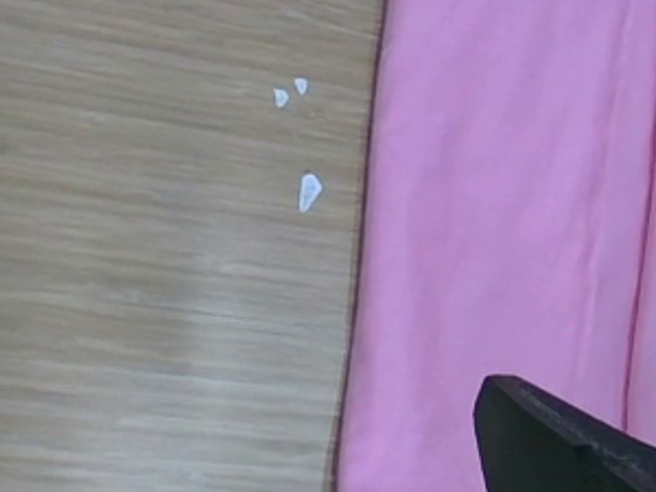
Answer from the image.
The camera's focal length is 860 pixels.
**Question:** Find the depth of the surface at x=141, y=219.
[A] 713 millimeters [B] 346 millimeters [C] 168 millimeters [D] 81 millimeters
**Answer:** [B]

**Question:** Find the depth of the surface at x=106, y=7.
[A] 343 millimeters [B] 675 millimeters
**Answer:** [A]

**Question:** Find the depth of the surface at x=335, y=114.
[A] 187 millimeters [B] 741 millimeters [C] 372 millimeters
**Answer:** [C]

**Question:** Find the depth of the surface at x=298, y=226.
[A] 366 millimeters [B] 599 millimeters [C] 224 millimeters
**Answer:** [A]

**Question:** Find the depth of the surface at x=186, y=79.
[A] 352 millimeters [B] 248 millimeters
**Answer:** [A]

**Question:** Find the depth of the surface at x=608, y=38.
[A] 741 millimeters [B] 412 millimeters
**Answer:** [B]

